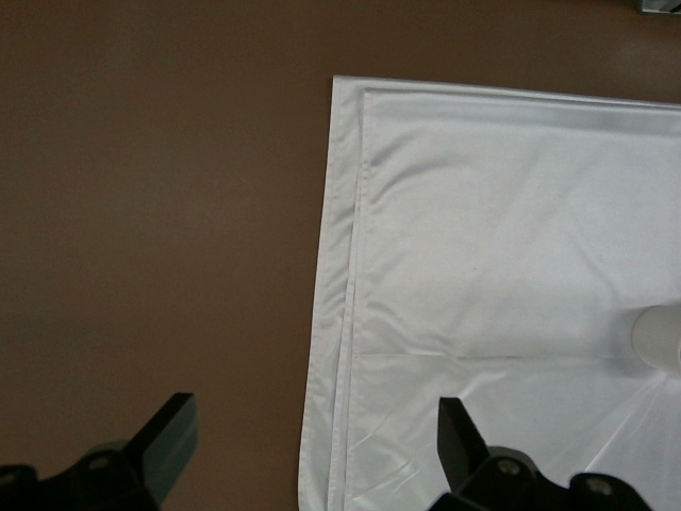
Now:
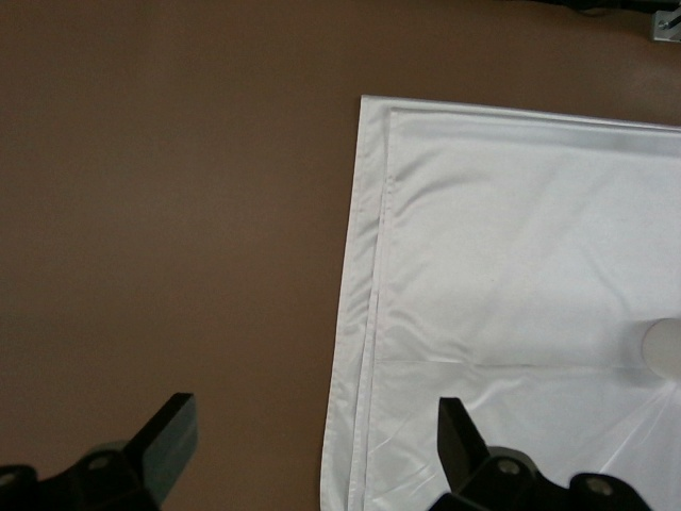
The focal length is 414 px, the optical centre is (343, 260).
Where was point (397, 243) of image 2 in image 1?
[374, 231]
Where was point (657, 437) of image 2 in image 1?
[647, 428]
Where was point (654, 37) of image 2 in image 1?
[643, 9]
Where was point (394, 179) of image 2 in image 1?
[369, 164]
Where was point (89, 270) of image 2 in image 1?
[53, 265]
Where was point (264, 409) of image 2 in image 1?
[238, 406]
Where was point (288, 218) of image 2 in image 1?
[259, 207]
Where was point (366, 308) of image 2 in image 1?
[343, 299]
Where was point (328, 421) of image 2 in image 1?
[305, 417]
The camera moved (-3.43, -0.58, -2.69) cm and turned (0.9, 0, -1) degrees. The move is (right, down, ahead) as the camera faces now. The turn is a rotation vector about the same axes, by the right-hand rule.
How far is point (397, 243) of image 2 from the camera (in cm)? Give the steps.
Same point in image 1: (374, 231)
Lens distortion: small
Corrected for the turn = (374, 231) rotated by (-0.9, 0, 1) degrees = (374, 238)
Shift in x = 374 - 397 = -23 px
Pixels from centre = 374 - 343 = 31 px
Depth = (focal length * move right - pixels from centre * move ahead) / shift = (414 * (-3.43) - 31 * (-2.69)) / (-23) = (-1420.02 - (-83.39)) / (-23) = -1336.63 / (-23) = 58.1 cm
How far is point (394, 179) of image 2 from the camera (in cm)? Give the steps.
Same point in image 1: (369, 164)
Lens distortion: small
Corrected for the turn = (369, 164) rotated by (-0.9, 0, 1) degrees = (371, 171)
Shift in x = 371 - 394 = -23 px
Pixels from centre = 371 - 343 = 28 px
Depth = (focal length * move right - pixels from centre * move ahead) / shift = (414 * (-3.43) - 28 * (-2.69)) / (-23) = (-1420.02 - (-75.32)) / (-23) = -1344.7 / (-23) = 58.5 cm
